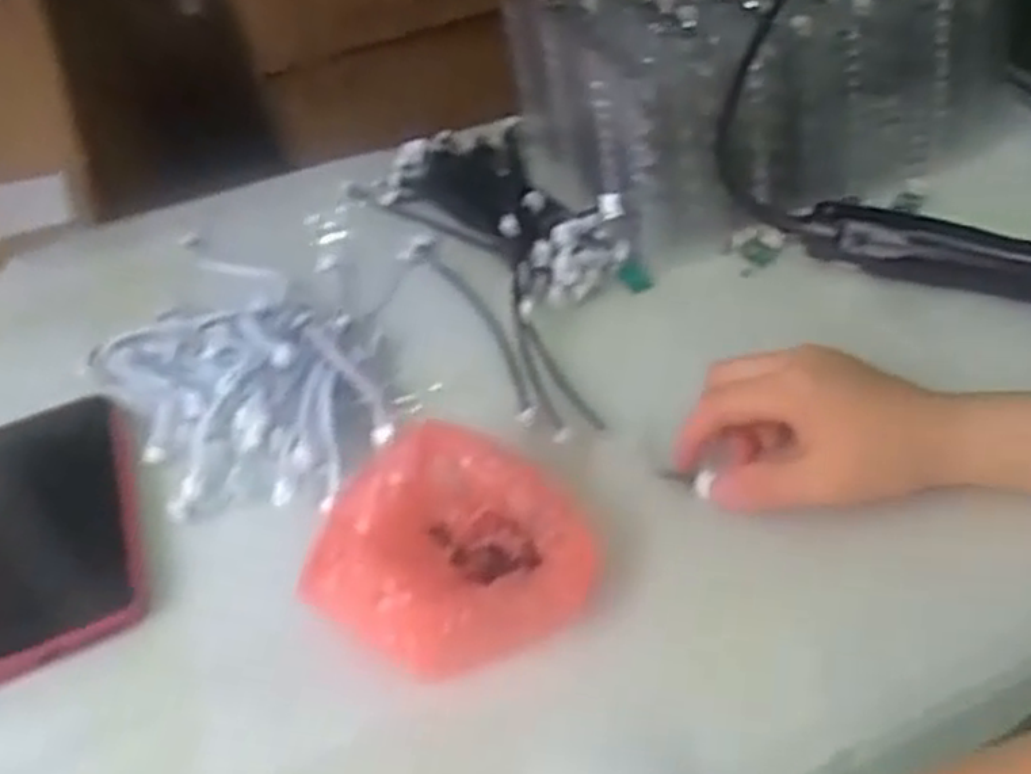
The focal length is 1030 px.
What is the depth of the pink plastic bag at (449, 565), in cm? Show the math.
Edges: (361, 466), (569, 625)
True size ≈ 11.4 cm
Apparent size = sqrt((569 - 361)^2 + (625 - 466)^2) = 262 px
Depth = focal length * true size / apparent size = 1030 * 11.4 / 262 = 44.8 cm
